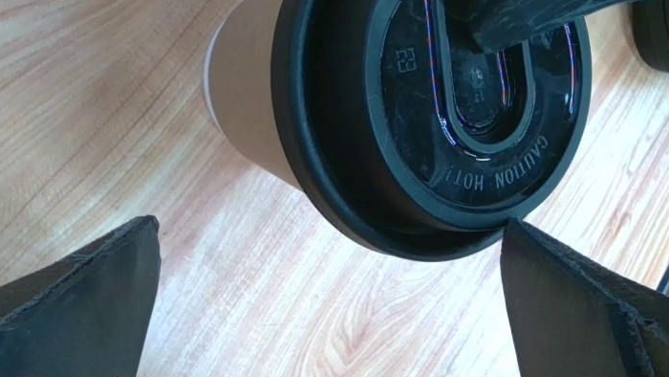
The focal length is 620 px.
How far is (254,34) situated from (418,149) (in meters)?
0.05

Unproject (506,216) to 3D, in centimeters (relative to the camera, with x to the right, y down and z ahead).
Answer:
(3.9, 0.6, 14.3)

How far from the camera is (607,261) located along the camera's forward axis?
1.135 feet

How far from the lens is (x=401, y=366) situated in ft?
0.92

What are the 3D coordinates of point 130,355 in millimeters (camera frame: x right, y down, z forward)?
(-42, 34, 129)

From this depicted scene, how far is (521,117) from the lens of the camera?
0.14 metres

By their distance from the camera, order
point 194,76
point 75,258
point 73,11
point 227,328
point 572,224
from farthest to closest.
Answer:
point 572,224 > point 227,328 > point 194,76 > point 73,11 > point 75,258

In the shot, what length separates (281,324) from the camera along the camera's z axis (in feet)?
0.80

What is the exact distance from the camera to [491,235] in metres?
0.15

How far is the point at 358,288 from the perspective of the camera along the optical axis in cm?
26.1

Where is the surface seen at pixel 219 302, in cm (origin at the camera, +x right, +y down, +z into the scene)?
(-4.2, 4.2, 22.9)

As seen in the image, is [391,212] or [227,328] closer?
[391,212]

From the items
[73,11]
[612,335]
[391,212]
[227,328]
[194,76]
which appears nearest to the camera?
[612,335]

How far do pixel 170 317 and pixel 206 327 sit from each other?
15 mm

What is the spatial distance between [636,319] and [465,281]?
20.7cm

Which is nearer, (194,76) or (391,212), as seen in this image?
(391,212)

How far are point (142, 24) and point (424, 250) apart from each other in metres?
0.12

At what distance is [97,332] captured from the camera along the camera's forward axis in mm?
110

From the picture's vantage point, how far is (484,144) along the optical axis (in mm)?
139

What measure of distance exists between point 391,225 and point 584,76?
0.06 meters

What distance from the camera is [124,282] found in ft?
0.41

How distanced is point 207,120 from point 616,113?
9.03 inches

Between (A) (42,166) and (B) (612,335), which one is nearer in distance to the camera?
(B) (612,335)
